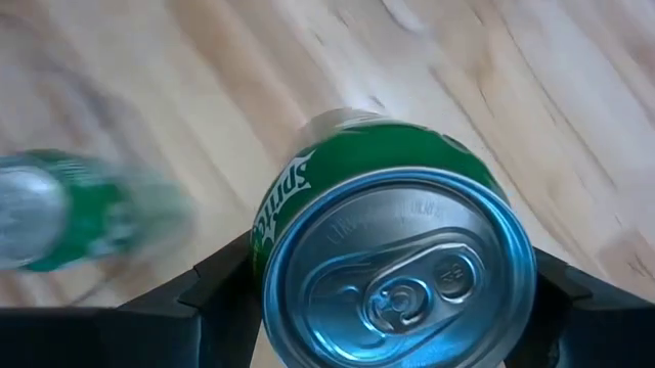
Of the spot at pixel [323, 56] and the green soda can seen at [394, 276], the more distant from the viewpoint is the spot at pixel [323, 56].
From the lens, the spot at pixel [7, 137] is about 0.284 m away.
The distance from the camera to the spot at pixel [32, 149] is 0.284 m.
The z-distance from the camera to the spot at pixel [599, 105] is 0.289 m.
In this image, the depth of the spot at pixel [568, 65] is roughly 0.290 m.
